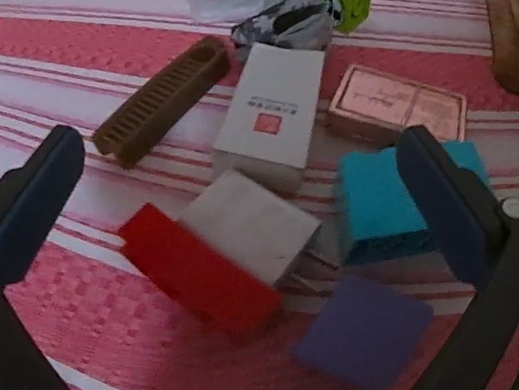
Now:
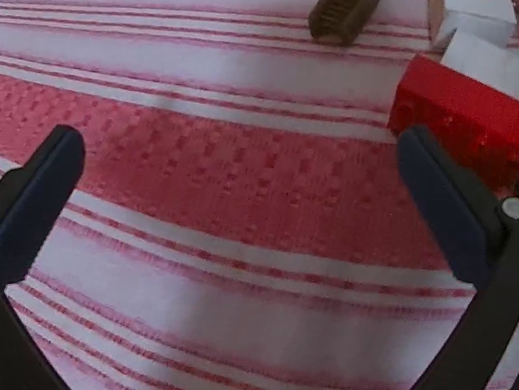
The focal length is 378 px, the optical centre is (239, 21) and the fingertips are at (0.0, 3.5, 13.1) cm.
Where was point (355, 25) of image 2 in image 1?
[139, 146]
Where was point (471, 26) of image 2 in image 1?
[246, 166]
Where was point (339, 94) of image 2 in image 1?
[104, 216]
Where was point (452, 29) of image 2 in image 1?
[223, 168]
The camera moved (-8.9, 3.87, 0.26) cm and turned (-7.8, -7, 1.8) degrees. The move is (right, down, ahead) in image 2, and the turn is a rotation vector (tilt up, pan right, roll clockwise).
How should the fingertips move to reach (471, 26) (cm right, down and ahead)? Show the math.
Match in image 1: (246, 166)
Lens distortion: too large to triangulate
Depth by eye ≈ 16.0 cm
Right of the camera ≈ 11.4 cm
Down from the camera ≈ 0.3 cm
From the fingertips = (right, down, depth) - fingertips = (11.4, 0.3, 16.0) - (0.0, 3.5, 13.1) = (11.4, -3.2, 2.9) cm
Between the fingers? no
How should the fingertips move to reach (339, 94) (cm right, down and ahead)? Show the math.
Match in image 1: (104, 216)
Lens distortion: too large to triangulate
Depth by eye ≈ 17.1 cm
Right of the camera ≈ 4.7 cm
Down from the camera ≈ 3.4 cm
From the fingertips = (right, down, depth) - fingertips = (4.7, 3.4, 17.1) - (0.0, 3.5, 13.1) = (4.7, -0.1, 4.0) cm
Between the fingers? no
